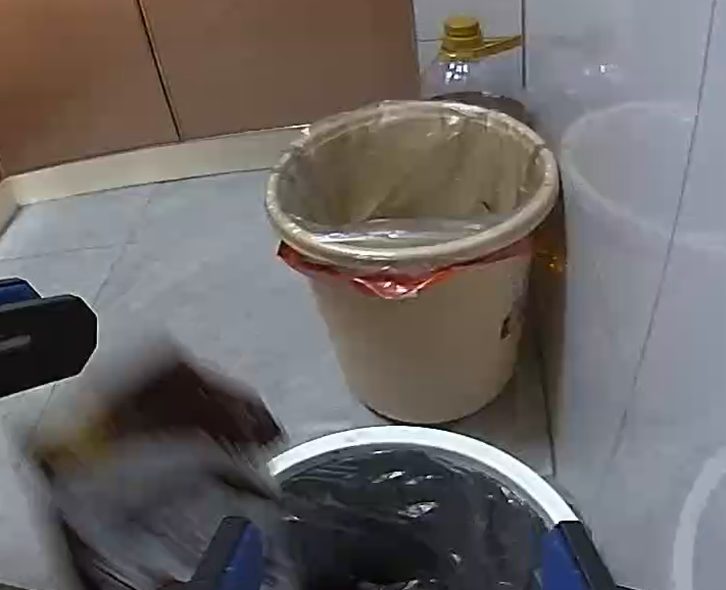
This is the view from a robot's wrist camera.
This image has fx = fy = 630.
1. Camera distance of pixel (264, 265) (m)? Round it. Reply in plain English.
Pixel (264, 265) lies at roughly 0.95 meters from the camera.
2. Figure out whether pixel (721, 187) or pixel (471, 471) is nearer the camera. Reply in plain English.
Comparing pixel (471, 471) and pixel (721, 187), the smaller distance from the camera belongs to pixel (721, 187).
3. Between pixel (405, 315) and pixel (455, 581), which is nearer the lens? Reply in plain English.
Looking at pixel (455, 581) and pixel (405, 315), what sits nearer the lens is pixel (455, 581).
4. Checking: how far is pixel (563, 158) from my camera right now (m)? Round it. Reply in plain English.
As far as I can tell, pixel (563, 158) is 0.54 meters from the camera.
5. Estimate the distance from the camera to pixel (96, 164). Give it in m. Round it. Reply in plain English.
The image puts pixel (96, 164) at a depth of 1.17 meters.
6. Pixel (455, 581) and pixel (563, 158): distance (m)? Round it. Reply in plain English.
The vector from pixel (455, 581) to pixel (563, 158) has a length of 0.37 meters.
7. What's the length of the vector from pixel (471, 471) to pixel (721, 187) (m)? Round it. Reply in plain English.
The vector from pixel (471, 471) to pixel (721, 187) has a length of 0.23 meters.
